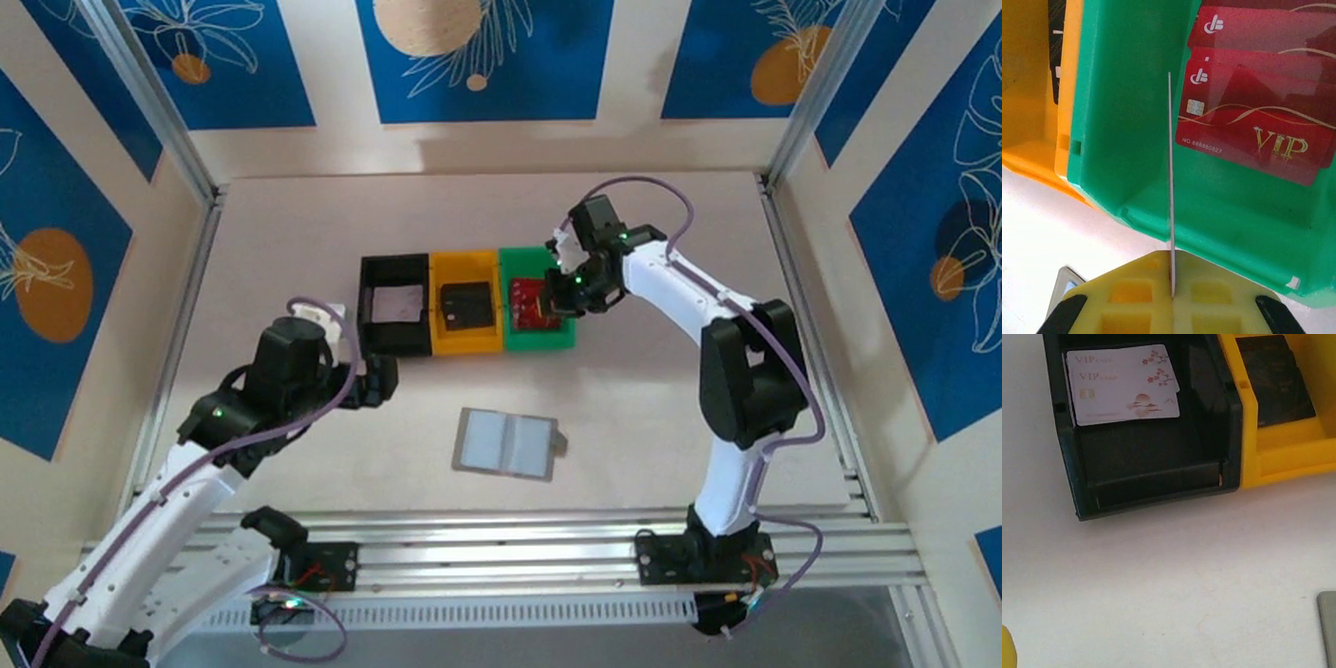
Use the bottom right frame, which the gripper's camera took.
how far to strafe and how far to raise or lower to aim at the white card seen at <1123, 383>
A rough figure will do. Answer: 0.06m left and 0.03m up.
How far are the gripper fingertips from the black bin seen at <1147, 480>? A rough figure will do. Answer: 0.17m from the fingertips.
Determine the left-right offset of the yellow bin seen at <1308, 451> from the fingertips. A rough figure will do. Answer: Roughly 0.09m right.
